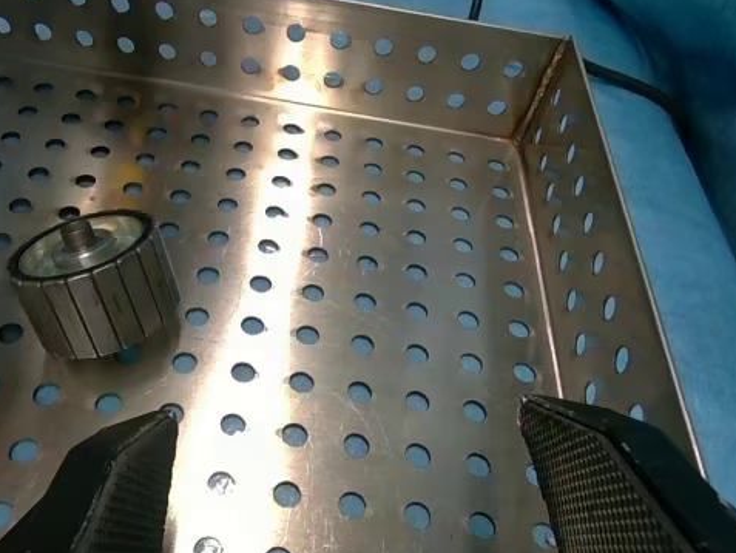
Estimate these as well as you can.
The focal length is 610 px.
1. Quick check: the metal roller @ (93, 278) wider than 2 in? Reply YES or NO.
NO
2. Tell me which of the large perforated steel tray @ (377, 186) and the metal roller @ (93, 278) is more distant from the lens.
large perforated steel tray
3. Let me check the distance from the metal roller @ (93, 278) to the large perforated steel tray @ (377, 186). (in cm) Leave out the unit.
10.5
